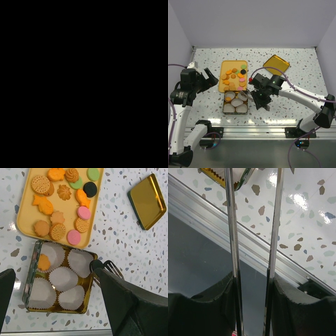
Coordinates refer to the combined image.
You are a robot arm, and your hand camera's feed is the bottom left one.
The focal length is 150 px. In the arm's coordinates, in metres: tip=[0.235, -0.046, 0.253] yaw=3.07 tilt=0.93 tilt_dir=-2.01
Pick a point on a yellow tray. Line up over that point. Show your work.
Yellow tray: pixel (26, 220)
Going straight down, the gripper lands at: (18, 256)
Offset right in the picture ≈ 0.019 m
Offset up in the picture ≈ 0.093 m
Picture right, in the arm's axes = (cos(yaw), sin(yaw)) = (cos(3.07), sin(3.07)) = (-0.997, 0.072)
Picture up, in the arm's axes = (-sin(yaw), cos(yaw)) = (-0.072, -0.997)
Move = offset right × picture right + offset up × picture up = 0.019 × (-0.997, 0.072) + 0.093 × (-0.072, -0.997) = (-0.026, -0.091) m
Target = tip + move = (0.235, -0.046) + (-0.026, -0.091) = (0.209, -0.137) m
Distance to move = √((-0.026)² + (-0.091)²) = 0.095 m
Lined up before moving (within 0.02 m)? 0.095 ≥ 0.02, so no
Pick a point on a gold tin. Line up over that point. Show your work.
Gold tin: pixel (29, 280)
Going straight down, the gripper lands at: (18, 256)
Offset right in the picture ≈ 0.021 m
Offset up in the picture ≈ -0.054 m
Picture right, in the arm's axes = (cos(yaw), sin(yaw)) = (cos(3.07), sin(3.07)) = (-0.997, 0.072)
Picture up, in the arm's axes = (-sin(yaw), cos(yaw)) = (-0.072, -0.997)
Move = offset right × picture right + offset up × picture up = 0.021 × (-0.997, 0.072) + (-0.054) × (-0.072, -0.997) = (-0.017, 0.055) m
Target = tip + move = (0.235, -0.046) + (-0.017, 0.055) = (0.218, 0.009) m
Distance to move = √((-0.017)² + 0.055²) = 0.058 m
Lined up before moving (within 0.02 m)? 0.058 ≥ 0.02, so no
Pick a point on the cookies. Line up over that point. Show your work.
Cookies: pixel (63, 192)
Going straight down, the gripper lands at: (18, 256)
Offset right in the picture ≈ 0.118 m
Offset up in the picture ≈ 0.177 m
Picture right, in the arm's axes = (cos(yaw), sin(yaw)) = (cos(3.07), sin(3.07)) = (-0.997, 0.072)
Picture up, in the arm's axes = (-sin(yaw), cos(yaw)) = (-0.072, -0.997)
Move = offset right × picture right + offset up × picture up = 0.118 × (-0.997, 0.072) + 0.177 × (-0.072, -0.997) = (-0.130, -0.168) m
Target = tip + move = (0.235, -0.046) + (-0.130, -0.168) = (0.105, -0.214) m
Distance to move = √((-0.130)² + (-0.168)²) = 0.212 m
Lined up before moving (within 0.02 m)? 0.212 ≥ 0.02, so no
